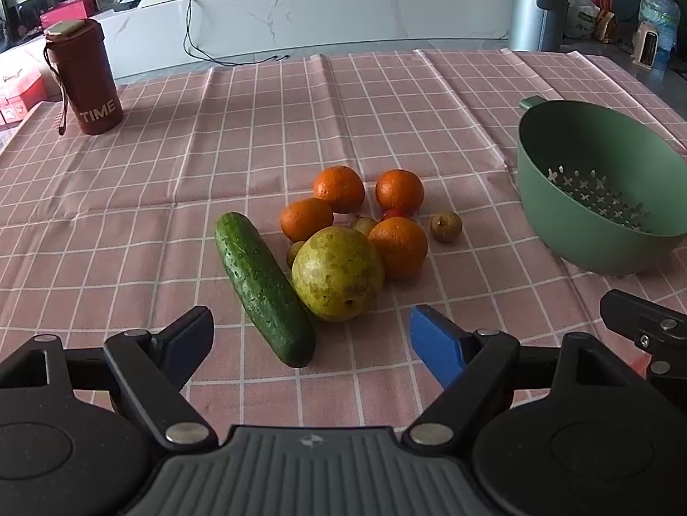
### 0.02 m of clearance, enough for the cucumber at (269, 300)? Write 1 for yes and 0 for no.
0

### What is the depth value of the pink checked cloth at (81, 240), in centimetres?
Roughly 38.6 cm from the viewpoint.

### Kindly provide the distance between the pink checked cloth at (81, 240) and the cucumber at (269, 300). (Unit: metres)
0.239 m or so.

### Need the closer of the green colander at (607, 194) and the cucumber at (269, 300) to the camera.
I'd say the cucumber.

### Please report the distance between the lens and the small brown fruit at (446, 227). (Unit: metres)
It's 0.336 m away.

